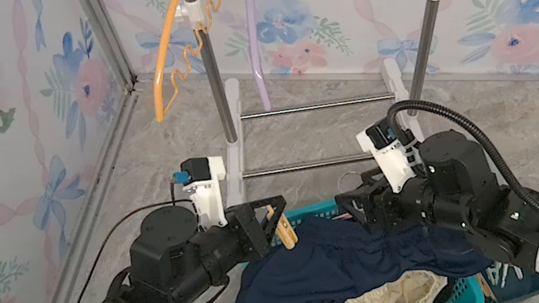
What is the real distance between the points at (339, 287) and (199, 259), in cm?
25.9
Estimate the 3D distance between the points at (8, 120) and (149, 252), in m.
0.50
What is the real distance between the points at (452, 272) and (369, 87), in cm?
55.0
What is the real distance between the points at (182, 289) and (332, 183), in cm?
51.8
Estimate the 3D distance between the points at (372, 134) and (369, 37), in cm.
59.1
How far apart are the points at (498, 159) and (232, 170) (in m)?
0.64
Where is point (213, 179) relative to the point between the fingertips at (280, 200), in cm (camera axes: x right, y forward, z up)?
-7.6, -7.3, 3.7
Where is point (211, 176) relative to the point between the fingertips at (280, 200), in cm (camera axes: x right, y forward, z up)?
-7.9, -7.3, 4.1
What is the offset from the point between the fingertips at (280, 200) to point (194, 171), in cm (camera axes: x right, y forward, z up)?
-9.7, -8.3, 4.7
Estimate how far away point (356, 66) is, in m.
1.25
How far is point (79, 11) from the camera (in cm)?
107.0
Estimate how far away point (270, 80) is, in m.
1.23
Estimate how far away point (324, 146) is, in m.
1.10
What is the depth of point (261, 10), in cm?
113.4
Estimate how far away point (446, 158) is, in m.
0.55
